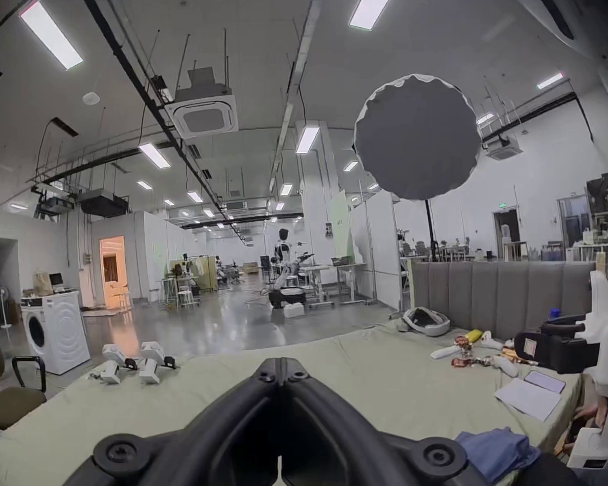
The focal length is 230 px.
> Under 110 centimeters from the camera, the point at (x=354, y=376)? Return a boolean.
true
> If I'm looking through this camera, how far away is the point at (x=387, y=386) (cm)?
67.0 centimeters
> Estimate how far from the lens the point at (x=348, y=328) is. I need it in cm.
280.5 centimeters
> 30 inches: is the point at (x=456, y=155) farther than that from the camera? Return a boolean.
true
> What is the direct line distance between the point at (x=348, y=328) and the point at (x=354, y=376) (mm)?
2149 millimeters
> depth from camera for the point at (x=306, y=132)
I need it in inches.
173.1 inches
